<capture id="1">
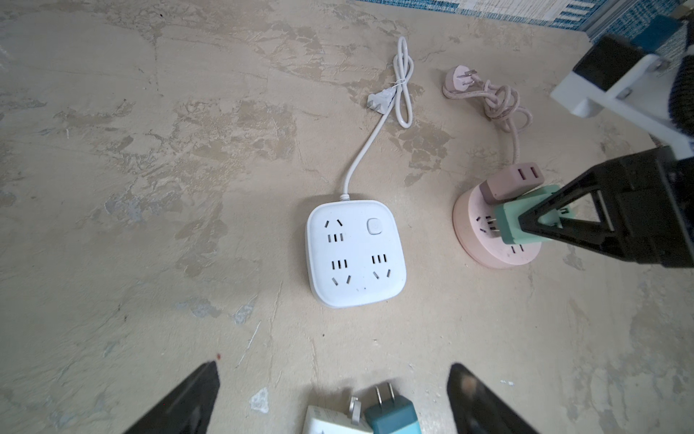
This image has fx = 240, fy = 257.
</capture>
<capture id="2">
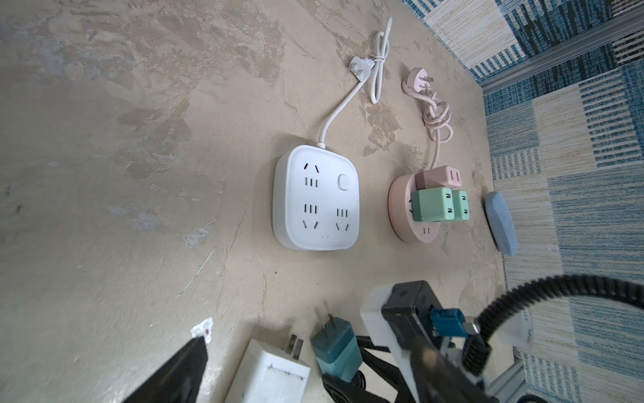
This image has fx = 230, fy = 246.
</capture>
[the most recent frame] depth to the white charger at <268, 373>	0.174 metres
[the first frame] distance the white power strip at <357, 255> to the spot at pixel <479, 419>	0.165 metres
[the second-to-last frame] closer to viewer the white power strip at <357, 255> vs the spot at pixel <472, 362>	the spot at pixel <472, 362>
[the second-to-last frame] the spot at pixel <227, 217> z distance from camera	0.260 metres
